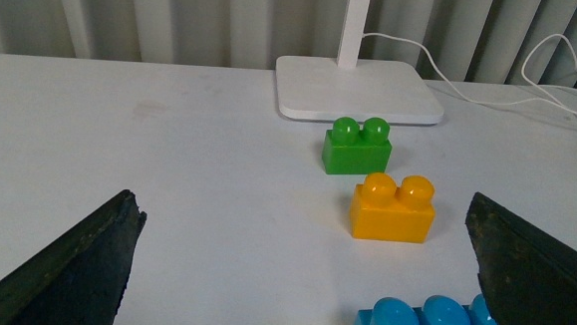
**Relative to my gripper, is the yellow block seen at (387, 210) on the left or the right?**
Right.

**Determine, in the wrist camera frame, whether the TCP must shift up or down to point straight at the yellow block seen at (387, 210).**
Down.

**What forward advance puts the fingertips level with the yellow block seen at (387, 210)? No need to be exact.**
173 mm.

